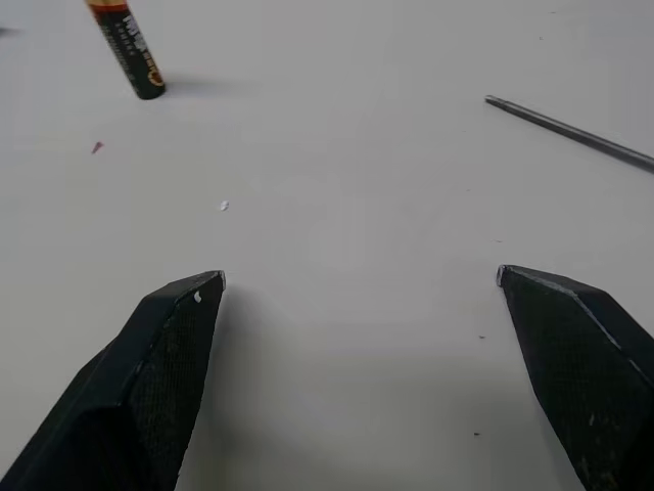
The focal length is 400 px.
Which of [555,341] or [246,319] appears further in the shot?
[246,319]

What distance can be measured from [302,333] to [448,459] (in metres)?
0.045

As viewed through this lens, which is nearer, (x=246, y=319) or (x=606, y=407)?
(x=606, y=407)

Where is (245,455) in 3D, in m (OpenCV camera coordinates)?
(-0.017, 0.048, 0.090)

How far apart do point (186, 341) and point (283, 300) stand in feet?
0.132

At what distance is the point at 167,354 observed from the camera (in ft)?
0.223

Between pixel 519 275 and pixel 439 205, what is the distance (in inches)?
1.75

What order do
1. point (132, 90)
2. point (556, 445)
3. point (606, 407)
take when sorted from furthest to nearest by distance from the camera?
point (132, 90), point (556, 445), point (606, 407)

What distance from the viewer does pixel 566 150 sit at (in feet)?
0.470

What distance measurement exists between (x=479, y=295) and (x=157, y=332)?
8.4 cm

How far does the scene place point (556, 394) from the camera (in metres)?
0.077

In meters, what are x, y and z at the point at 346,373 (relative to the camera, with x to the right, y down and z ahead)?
(0.006, 0.032, 0.101)

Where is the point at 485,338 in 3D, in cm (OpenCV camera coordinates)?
(4.3, 2.4, 10.3)

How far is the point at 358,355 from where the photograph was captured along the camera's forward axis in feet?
0.339

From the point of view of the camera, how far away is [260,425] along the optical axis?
0.094 metres

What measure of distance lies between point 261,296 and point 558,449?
0.266 ft

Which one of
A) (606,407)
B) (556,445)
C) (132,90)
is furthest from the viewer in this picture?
(132,90)

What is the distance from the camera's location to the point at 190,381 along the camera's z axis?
0.079m

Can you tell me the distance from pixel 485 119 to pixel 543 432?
0.115m

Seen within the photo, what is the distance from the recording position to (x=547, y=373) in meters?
0.080

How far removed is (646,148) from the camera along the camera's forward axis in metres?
0.141

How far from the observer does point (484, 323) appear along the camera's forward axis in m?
0.106

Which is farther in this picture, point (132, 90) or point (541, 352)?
point (132, 90)
